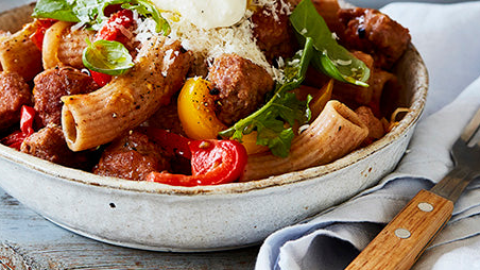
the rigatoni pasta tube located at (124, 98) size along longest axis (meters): 0.06
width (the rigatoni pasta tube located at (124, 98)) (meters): 0.02
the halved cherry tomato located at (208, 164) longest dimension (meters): 0.04
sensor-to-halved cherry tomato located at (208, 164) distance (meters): 0.63
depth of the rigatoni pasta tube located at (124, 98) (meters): 0.64
